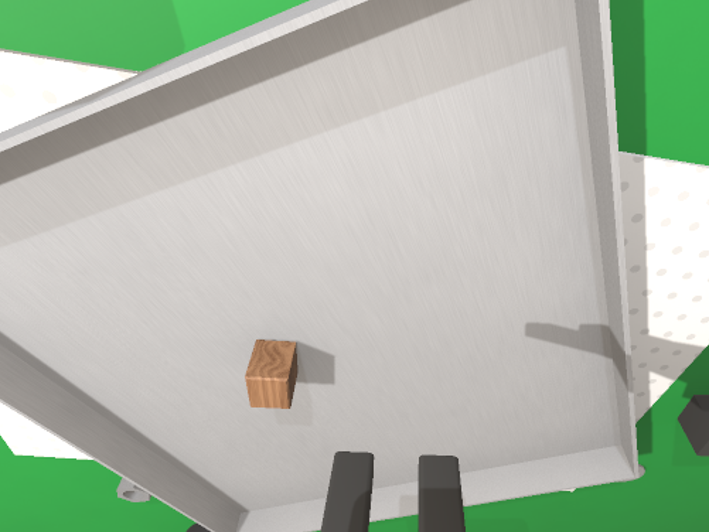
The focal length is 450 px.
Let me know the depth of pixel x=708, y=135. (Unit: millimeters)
The depth is 136 mm.

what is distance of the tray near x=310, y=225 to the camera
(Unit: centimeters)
The depth is 16.9 cm.

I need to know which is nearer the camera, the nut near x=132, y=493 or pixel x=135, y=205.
Looks like pixel x=135, y=205.

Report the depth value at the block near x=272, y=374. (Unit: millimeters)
199 mm or so.

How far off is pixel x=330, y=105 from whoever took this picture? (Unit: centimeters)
Roughly 13.8 cm.

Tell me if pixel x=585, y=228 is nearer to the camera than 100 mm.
no

